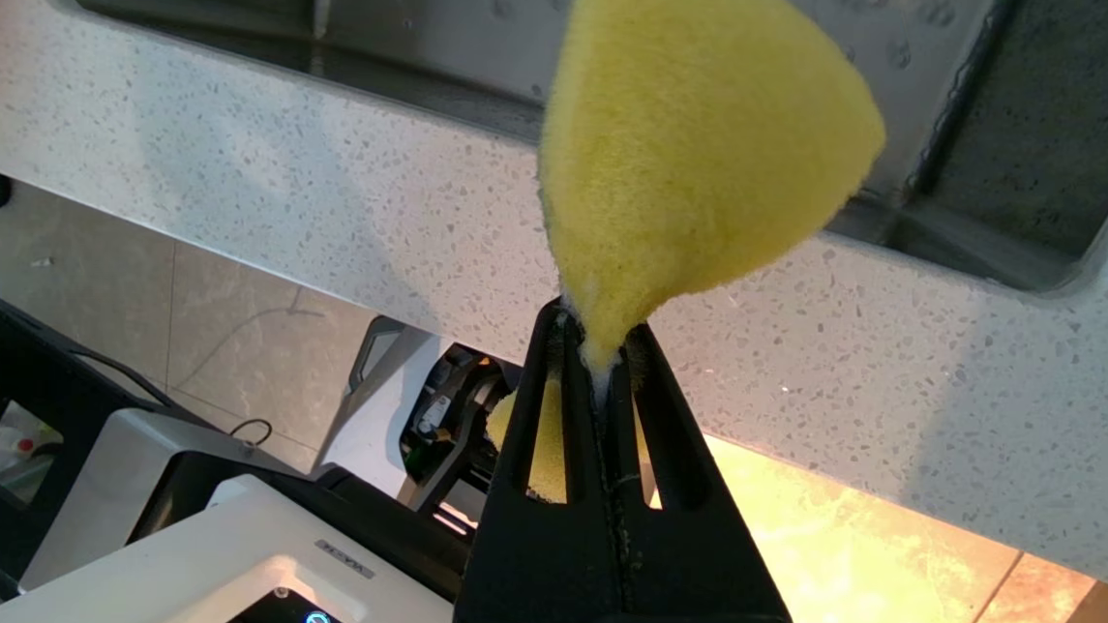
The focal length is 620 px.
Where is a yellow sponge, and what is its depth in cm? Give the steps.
Position in the image: (715, 136)
Edge pixels: (546, 214), (819, 30)
Size in the image = sqrt((819 - 546)**2 + (214 - 30)**2) = 329 px
Actual size ~ 5.1 cm
Depth = focal length * actual size / size in the image = 620 * 5.1 / 329 = 9.6 cm
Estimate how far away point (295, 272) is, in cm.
33.6
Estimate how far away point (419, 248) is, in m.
0.311
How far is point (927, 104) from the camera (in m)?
0.417
